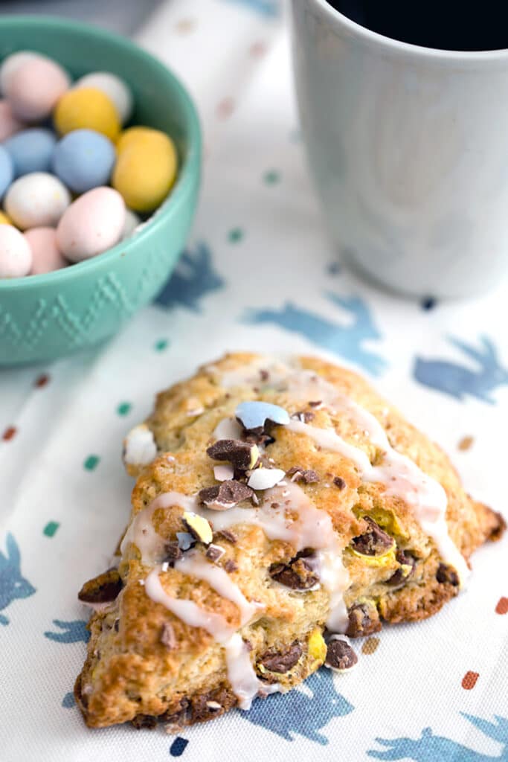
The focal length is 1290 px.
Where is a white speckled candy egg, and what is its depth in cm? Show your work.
Location: (91, 224)
Endpoints: (65, 255), (118, 193)
Size in pixels = √((118 - 65)² + (255 - 193)²) = 82 px
Actual size ≈ 2.3 cm
Distance = focal length · actual size / size in pixels = 1290 · 2.3 / 82 = 36.2 cm
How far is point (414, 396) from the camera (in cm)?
38.5
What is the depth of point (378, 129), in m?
0.35
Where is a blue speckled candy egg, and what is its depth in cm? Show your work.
Location: (84, 160)
Endpoints: (57, 175), (112, 143)
Size in pixels = √((112 - 57)² + (175 - 143)²) = 64 px
Actual size ≈ 1.9 cm
Distance = focal length · actual size / size in pixels = 1290 · 1.9 / 64 = 38.3 cm
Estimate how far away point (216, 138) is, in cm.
45.5
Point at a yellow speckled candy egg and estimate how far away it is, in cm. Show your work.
Location: (145, 167)
Endpoints: (141, 211), (147, 127)
Size in pixels = √((147 - 141)² + (211 - 127)²) = 84 px
Actual size ≈ 2.5 cm
Distance = focal length · actual size / size in pixels = 1290 · 2.5 / 84 = 38.4 cm
